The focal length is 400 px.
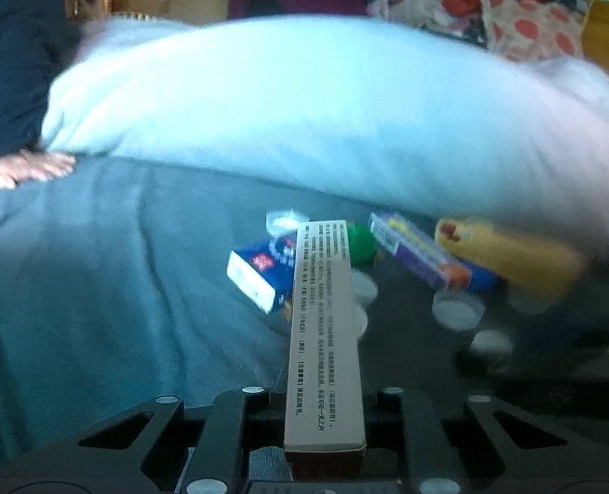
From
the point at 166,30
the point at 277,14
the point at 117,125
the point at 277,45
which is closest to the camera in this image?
the point at 277,45

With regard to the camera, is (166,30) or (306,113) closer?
(306,113)

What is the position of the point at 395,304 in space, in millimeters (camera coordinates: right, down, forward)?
(68, 43, 291)

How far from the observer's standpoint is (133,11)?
1301 mm

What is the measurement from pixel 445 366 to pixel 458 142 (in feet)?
0.80

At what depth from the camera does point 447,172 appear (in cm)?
38.6

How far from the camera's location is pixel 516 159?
1.199ft

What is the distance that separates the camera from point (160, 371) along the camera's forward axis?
8.45 inches

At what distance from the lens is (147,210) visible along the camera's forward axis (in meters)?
0.37

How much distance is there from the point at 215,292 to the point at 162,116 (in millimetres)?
284

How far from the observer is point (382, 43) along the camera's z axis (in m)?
0.41

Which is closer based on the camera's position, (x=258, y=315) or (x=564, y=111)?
(x=258, y=315)

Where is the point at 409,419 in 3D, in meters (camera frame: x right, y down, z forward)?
(0.023, 0.039, 0.080)

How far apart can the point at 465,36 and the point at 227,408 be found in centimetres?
145.4

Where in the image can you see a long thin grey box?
(325, 334)

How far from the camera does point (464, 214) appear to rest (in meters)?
0.39

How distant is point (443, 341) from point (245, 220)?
0.679ft

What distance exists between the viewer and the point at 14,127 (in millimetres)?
465
